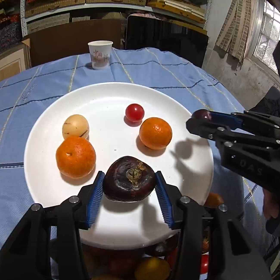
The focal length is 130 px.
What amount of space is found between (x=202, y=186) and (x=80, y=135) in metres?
0.163

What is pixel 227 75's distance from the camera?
1.159 meters

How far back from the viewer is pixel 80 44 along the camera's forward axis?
2.747ft

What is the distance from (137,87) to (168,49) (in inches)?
48.28

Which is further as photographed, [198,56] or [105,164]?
[198,56]

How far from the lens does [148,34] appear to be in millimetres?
920

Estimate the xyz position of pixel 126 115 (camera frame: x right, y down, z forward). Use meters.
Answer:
(-0.021, -0.038, 0.206)

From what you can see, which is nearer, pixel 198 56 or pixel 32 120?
pixel 32 120

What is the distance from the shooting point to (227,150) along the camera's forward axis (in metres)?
0.085

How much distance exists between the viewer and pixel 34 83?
0.275 metres

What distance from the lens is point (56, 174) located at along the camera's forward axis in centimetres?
13.9

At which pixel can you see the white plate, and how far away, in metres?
(109, 226), 0.116 metres

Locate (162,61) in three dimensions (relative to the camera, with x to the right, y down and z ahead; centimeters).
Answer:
(9.2, -30.7, 45.2)

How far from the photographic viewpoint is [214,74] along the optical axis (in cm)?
132.4

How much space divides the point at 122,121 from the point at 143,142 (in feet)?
0.196

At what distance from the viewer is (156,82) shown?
1.102 feet

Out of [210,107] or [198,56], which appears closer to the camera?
[210,107]

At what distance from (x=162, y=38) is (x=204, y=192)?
4.433ft

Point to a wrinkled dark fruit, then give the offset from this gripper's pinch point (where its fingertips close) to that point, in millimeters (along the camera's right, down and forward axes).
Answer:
(129, 178), offset (3, -5, -24)

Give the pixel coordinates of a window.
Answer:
(270, 32)
